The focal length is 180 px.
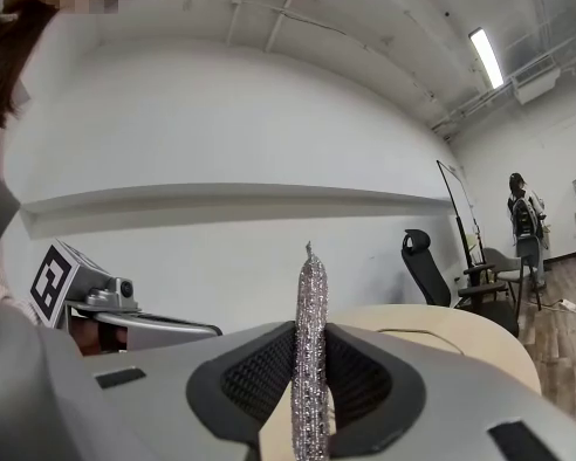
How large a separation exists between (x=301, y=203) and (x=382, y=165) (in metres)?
0.885

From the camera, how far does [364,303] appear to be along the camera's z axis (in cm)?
111.9

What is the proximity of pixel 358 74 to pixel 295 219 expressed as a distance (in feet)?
7.084

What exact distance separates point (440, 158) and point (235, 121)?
3109mm

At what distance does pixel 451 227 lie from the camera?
6.570 feet

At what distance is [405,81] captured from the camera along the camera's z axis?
1683mm

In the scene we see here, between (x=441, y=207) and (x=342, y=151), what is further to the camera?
(x=441, y=207)

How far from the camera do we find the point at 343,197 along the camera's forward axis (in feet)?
4.178

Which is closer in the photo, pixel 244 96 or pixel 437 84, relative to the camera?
pixel 244 96

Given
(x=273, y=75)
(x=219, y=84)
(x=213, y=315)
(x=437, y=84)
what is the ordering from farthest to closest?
1. (x=437, y=84)
2. (x=273, y=75)
3. (x=219, y=84)
4. (x=213, y=315)

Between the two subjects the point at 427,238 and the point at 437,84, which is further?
the point at 437,84

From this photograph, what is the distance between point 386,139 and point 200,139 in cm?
175.5

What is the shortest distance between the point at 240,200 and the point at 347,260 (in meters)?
0.794

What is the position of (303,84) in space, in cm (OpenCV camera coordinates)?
(11.1, -133.1, 134.1)

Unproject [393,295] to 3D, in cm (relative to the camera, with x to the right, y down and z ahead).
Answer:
(85.3, 53.7, 123.8)

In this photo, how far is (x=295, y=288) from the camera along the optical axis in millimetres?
979

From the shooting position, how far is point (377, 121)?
64.68 inches

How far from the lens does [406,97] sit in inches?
76.32

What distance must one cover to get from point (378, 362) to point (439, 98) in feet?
12.138

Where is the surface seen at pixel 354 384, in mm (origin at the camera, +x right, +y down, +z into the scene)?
(29, 72, 63)

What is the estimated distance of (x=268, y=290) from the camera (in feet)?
3.025

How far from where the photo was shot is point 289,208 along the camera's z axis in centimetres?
110.8

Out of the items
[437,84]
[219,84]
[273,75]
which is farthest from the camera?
[437,84]
